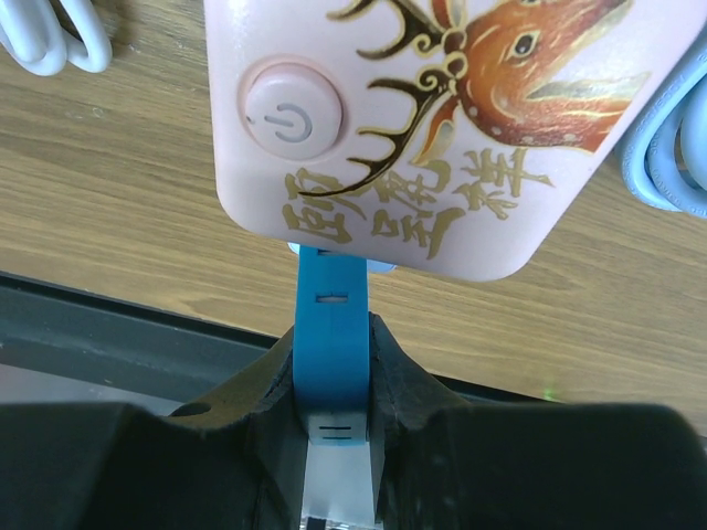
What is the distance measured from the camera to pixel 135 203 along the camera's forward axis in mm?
201

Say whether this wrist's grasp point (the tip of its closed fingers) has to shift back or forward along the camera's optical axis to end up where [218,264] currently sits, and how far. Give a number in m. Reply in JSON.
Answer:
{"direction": "forward", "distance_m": 0.080}

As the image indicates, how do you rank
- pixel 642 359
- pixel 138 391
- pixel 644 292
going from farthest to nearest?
1. pixel 138 391
2. pixel 642 359
3. pixel 644 292

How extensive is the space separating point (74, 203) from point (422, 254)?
0.655 ft

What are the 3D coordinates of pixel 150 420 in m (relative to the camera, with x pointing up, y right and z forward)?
(-0.014, -0.019, 0.039)

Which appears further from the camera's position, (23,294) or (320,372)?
(23,294)

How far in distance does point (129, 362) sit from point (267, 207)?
0.318 m

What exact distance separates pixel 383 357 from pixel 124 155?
14.5 centimetres

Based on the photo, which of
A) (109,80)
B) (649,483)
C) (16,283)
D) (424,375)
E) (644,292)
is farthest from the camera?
(16,283)

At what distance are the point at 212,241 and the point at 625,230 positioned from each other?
0.185 meters

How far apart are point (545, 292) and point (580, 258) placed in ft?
0.088

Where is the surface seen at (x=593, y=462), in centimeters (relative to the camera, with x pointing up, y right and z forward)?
(-1.4, 1.7, 3.1)

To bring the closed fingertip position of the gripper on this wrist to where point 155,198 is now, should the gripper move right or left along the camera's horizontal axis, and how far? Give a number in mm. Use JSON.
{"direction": "left", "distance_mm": 86}

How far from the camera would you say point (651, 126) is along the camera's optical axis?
0.408 feet

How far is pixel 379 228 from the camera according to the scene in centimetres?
7.0

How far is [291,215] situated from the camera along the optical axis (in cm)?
7.1

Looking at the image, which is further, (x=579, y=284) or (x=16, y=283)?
(x=16, y=283)

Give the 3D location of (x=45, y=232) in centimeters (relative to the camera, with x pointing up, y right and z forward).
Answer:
(1.9, -16.3, 22.6)

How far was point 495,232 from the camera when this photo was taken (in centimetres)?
6.8

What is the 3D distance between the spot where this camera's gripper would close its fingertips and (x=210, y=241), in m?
0.099

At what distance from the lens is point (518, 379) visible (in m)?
0.283

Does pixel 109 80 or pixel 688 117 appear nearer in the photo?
pixel 688 117

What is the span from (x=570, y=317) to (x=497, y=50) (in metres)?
0.208

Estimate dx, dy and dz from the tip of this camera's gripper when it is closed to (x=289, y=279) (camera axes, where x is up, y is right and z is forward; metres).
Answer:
(0.013, -0.030, 0.083)

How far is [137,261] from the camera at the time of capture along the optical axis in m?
0.236

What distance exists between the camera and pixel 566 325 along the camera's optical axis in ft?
0.760

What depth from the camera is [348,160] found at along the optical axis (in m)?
0.061
